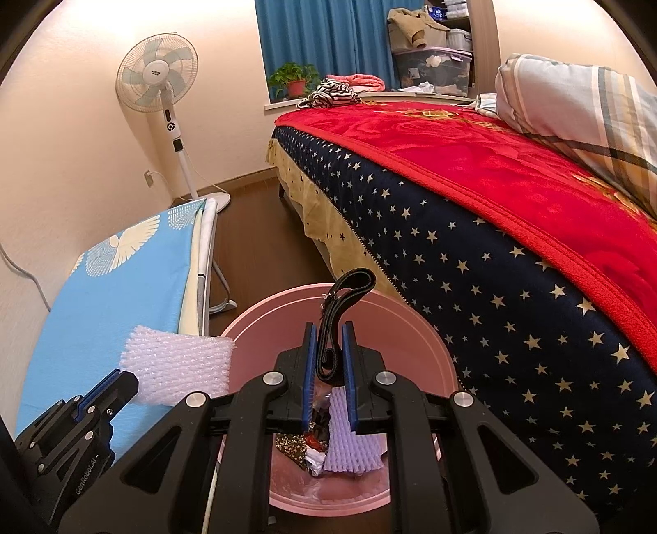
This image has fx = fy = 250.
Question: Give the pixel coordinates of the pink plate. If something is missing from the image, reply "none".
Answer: none

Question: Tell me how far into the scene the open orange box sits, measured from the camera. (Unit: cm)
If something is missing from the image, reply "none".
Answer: none

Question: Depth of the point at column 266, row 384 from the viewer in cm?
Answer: 7.2

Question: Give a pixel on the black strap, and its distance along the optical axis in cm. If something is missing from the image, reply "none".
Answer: column 341, row 304, 13.0 centimeters

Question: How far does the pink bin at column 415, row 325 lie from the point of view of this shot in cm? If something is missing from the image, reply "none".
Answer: 26.1

